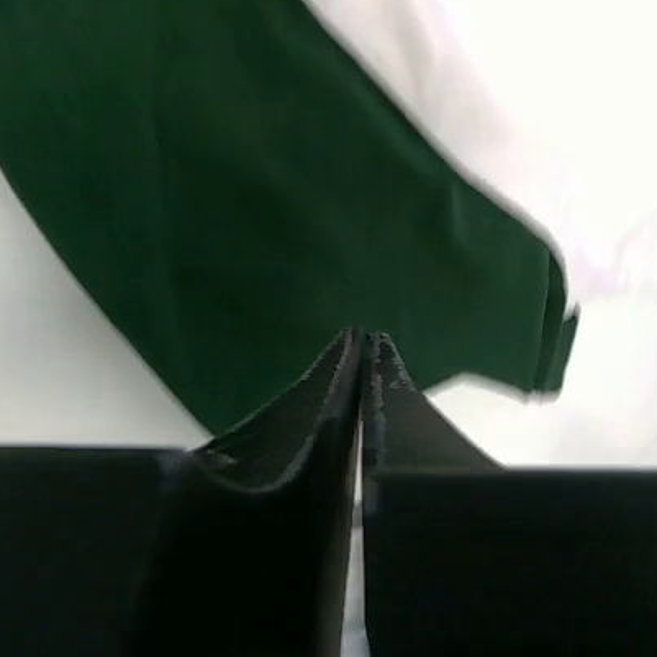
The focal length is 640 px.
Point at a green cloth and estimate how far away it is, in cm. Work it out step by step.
Location: (215, 169)
Edge pixels: (66, 264), (321, 28)
Size in the image = √((321 - 66)² + (264 - 28)²) = 347 px
Real size ≈ 11.6 cm
Depth = focal length · real size / size in the image = 640 · 11.6 / 347 = 21.4 cm
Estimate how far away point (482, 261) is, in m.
0.262
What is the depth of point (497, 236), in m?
0.268
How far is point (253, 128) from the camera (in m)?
0.217
